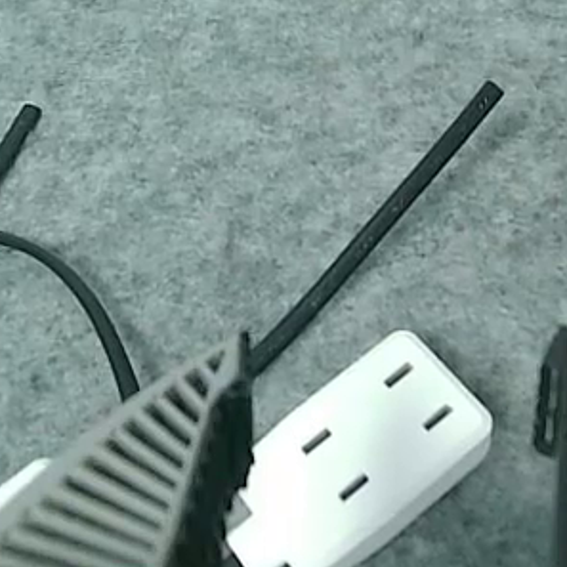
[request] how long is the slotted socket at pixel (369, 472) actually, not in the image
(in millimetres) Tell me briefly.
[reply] In real life, the slotted socket at pixel (369, 472) is about 57mm long.
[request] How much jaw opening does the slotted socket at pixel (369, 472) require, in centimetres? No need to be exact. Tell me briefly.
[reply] The span of the slotted socket at pixel (369, 472) from edge to edge is 3cm.
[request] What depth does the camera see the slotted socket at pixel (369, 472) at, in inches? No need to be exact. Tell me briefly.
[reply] The distance between the lens and the slotted socket at pixel (369, 472) is 7in.
